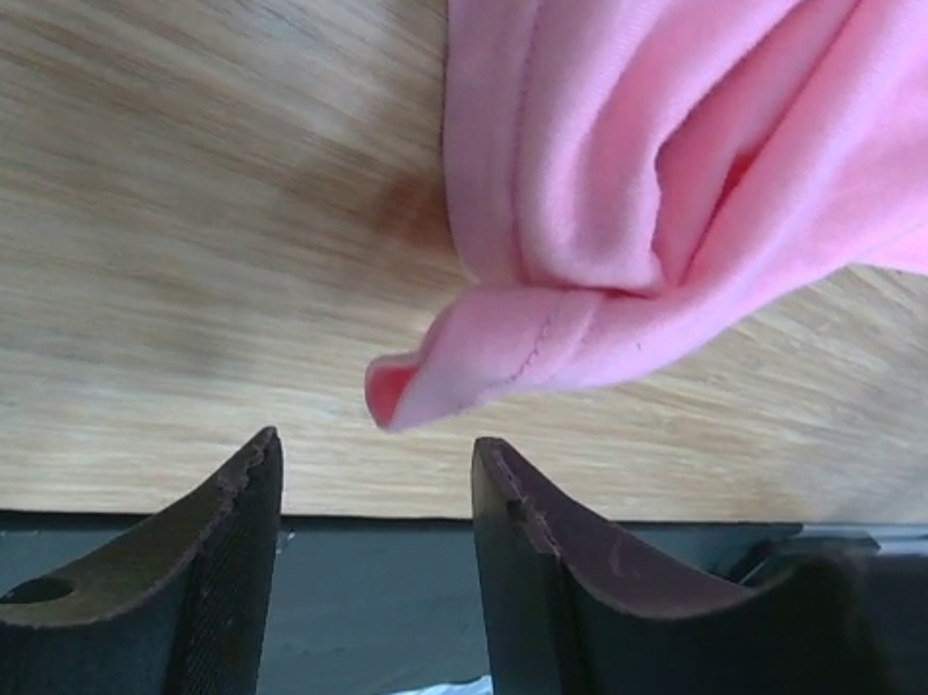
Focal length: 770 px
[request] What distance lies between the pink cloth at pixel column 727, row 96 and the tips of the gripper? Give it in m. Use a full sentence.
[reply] Right now, the pink cloth is 0.092 meters from the gripper tips.
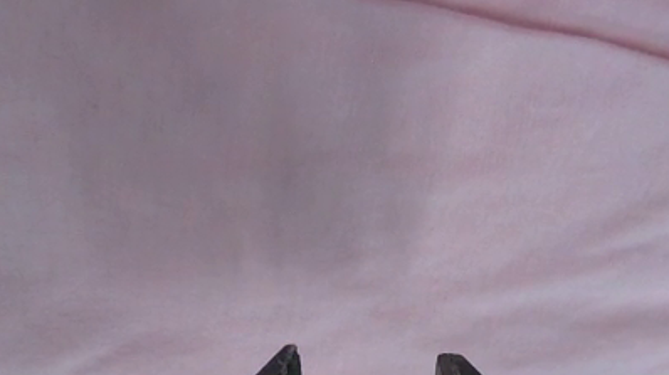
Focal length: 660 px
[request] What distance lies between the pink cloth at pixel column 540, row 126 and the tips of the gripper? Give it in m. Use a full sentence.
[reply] Right now, the pink cloth is 0.075 meters from the gripper tips.
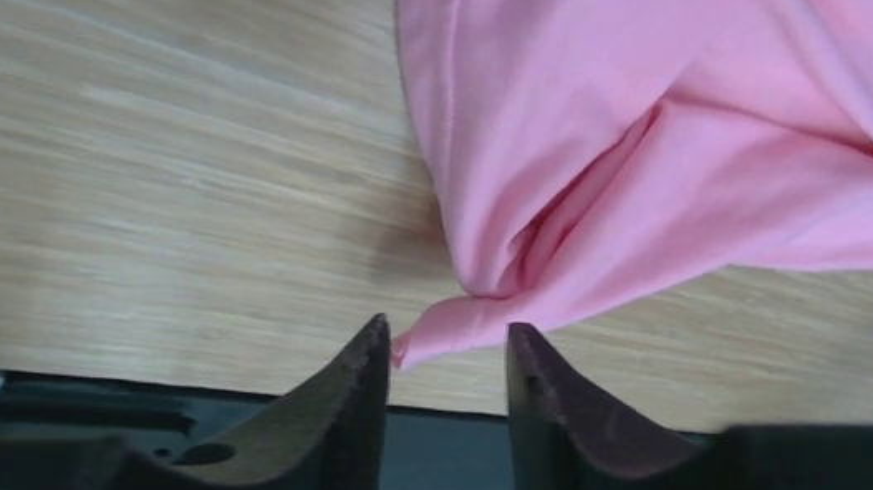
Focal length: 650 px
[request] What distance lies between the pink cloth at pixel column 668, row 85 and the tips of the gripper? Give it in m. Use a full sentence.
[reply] Right now, the pink cloth is 0.113 meters from the gripper tips.
